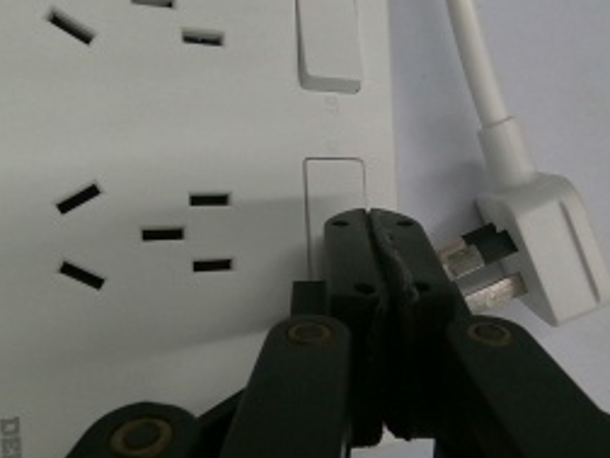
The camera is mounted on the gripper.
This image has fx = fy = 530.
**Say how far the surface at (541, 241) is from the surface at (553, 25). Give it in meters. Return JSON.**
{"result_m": 0.086}

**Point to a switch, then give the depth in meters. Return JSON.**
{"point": [332, 197], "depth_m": 0.111}

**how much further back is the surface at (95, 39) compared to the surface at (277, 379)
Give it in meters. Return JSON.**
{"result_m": 0.035}

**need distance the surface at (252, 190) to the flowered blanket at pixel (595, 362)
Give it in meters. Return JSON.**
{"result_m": null}

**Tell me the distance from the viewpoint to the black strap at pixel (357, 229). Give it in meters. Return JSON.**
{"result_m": null}

